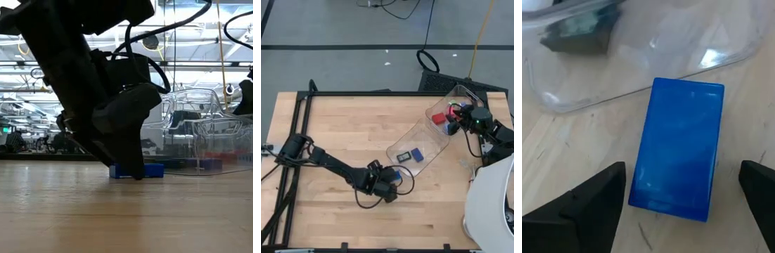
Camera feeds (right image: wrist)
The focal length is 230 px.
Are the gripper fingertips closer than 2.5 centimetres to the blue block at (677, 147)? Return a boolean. True
